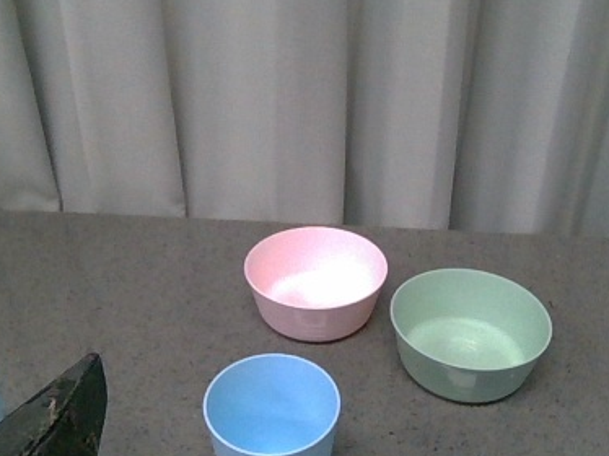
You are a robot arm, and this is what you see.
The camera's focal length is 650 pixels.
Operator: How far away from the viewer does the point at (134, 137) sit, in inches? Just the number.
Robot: 25.9
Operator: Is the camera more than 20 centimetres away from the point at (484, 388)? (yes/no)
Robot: Yes
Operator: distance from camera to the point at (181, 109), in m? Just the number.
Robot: 0.663
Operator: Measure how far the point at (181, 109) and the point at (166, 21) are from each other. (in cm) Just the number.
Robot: 8.9
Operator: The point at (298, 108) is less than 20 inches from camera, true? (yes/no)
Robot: No
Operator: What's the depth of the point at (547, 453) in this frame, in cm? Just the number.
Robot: 43.5
